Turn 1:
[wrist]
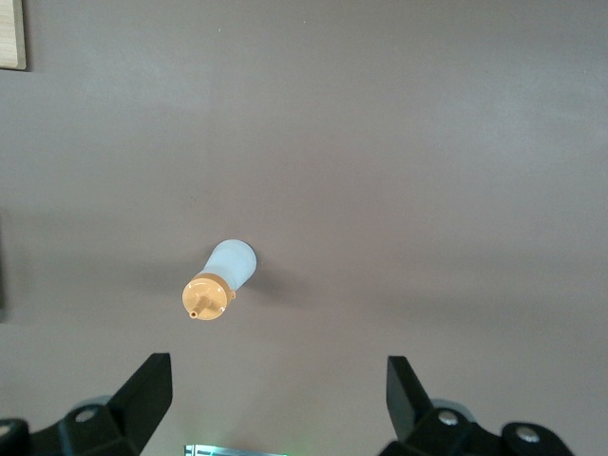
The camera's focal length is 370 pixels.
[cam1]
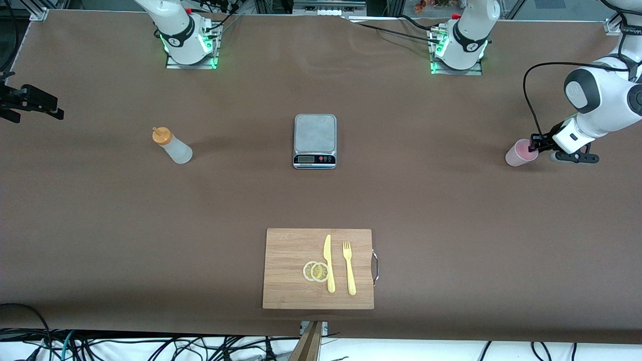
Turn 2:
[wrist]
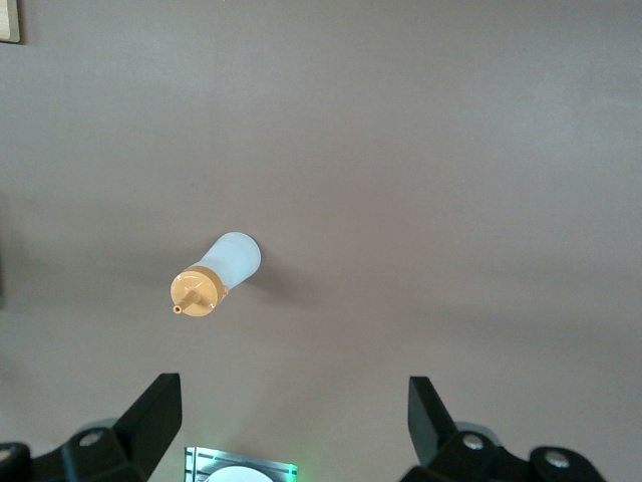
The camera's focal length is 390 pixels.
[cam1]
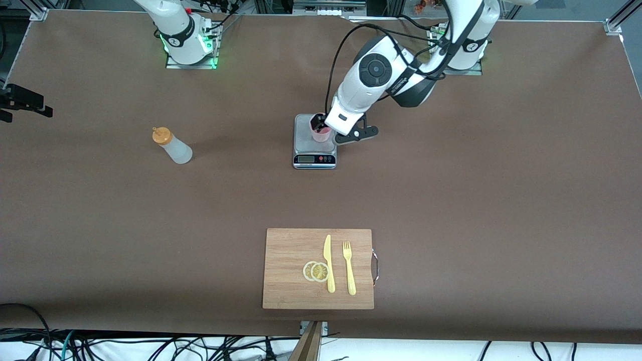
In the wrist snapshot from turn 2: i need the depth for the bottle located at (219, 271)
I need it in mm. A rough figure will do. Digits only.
440

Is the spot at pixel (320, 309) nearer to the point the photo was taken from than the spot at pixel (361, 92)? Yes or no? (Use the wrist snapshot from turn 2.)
No.

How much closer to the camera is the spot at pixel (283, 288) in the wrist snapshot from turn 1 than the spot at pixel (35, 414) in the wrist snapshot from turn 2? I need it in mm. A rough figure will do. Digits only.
91

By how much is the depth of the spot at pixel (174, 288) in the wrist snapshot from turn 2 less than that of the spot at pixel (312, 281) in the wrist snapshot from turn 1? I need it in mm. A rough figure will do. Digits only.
166

